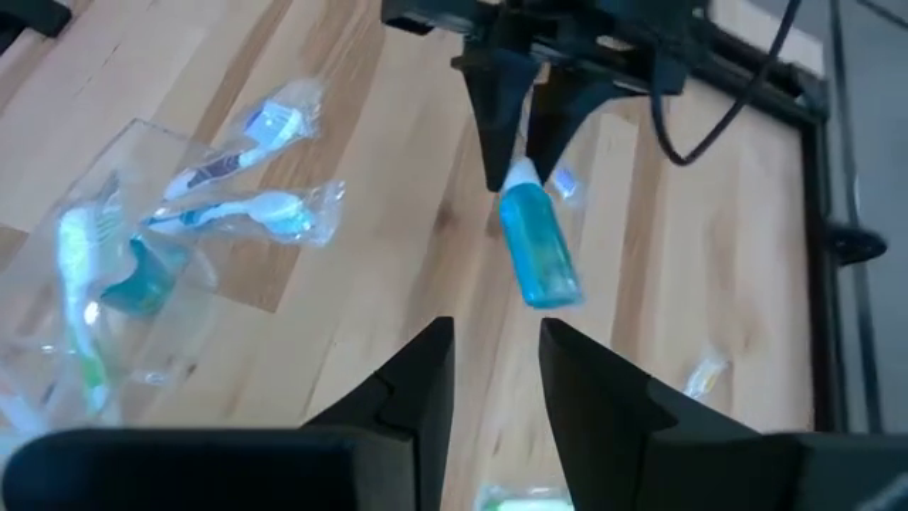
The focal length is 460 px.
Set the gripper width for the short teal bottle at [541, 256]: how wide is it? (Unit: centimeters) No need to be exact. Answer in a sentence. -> A grasp on the short teal bottle at [541, 256] requires a jaw opening of about 3 cm.
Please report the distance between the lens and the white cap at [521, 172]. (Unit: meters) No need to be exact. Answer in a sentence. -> The white cap at [521, 172] sits 0.27 m from the camera.
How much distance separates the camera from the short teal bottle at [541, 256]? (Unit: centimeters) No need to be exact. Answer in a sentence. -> The depth of the short teal bottle at [541, 256] is 24 cm.
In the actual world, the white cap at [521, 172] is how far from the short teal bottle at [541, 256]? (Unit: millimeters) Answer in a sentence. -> The Euclidean distance from the white cap at [521, 172] to the short teal bottle at [541, 256] measures 57 mm.
